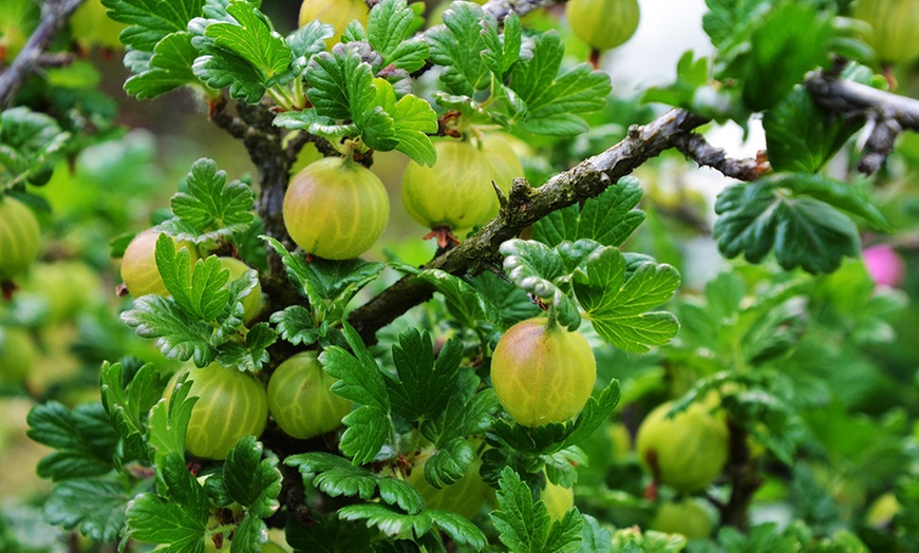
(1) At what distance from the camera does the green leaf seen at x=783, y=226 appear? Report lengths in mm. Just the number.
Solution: 226
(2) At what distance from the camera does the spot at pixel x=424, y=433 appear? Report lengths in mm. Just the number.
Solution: 260
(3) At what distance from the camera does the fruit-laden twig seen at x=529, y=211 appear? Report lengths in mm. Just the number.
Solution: 243
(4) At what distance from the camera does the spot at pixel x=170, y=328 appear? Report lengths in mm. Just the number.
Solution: 243
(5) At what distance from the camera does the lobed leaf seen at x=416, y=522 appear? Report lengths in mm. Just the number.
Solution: 231
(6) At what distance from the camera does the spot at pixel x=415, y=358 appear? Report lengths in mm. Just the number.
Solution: 253
